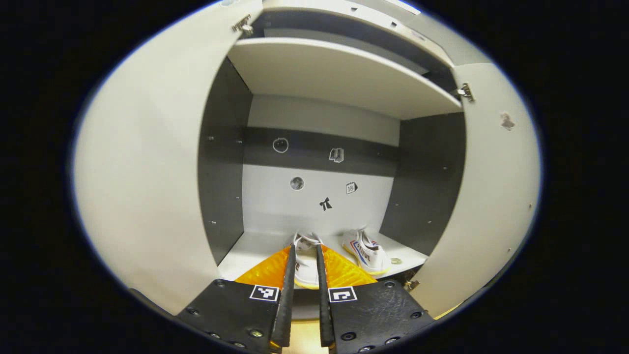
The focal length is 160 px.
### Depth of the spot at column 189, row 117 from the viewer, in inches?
The camera is 5 inches from the spot at column 189, row 117.

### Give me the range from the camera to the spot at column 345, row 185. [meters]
About 0.45 meters from the camera.

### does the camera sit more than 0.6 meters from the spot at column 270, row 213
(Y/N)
N

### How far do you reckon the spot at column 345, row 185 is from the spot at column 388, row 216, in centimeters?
I get 21 centimeters.

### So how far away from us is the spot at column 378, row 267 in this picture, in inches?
I'd say 9 inches.

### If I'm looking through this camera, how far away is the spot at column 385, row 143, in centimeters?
It's 44 centimeters away.

